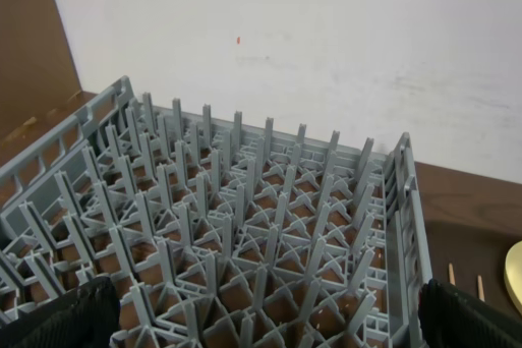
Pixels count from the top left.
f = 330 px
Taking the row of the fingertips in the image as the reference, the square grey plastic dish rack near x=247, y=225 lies above it.
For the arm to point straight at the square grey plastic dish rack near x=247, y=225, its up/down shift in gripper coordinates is 183 millimetres down.
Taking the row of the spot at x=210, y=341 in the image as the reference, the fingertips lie above it.
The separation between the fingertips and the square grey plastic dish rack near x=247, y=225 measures 362 millimetres.
